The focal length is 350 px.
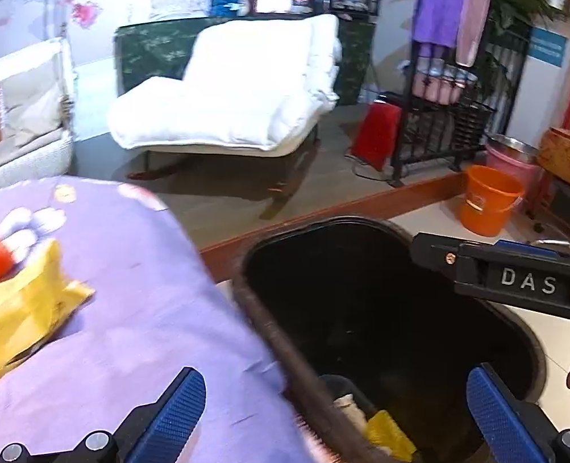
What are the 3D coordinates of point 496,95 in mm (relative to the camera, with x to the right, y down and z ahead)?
(1243, -883, 1736)

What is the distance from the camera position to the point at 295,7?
239.9 centimetres

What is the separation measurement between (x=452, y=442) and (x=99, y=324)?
16.31 inches

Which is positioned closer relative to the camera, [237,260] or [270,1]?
[237,260]

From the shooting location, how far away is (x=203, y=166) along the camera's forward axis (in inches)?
63.28

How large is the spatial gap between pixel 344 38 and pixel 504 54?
1.229 meters

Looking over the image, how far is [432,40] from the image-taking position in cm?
113.3

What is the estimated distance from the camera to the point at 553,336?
93.9 cm

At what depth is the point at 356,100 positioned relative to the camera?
2742mm

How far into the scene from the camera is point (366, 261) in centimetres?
42.4

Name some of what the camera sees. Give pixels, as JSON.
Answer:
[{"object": "yellow wrapper", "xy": [2, 322]}]

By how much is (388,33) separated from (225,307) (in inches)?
112.84

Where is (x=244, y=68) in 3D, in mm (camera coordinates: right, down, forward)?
(-226, -830, 1638)

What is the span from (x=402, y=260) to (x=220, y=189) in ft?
3.700

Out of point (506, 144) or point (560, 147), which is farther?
point (506, 144)

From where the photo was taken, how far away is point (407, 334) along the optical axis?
405 millimetres

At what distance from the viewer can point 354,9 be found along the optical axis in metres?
2.391

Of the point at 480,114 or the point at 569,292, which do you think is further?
the point at 480,114
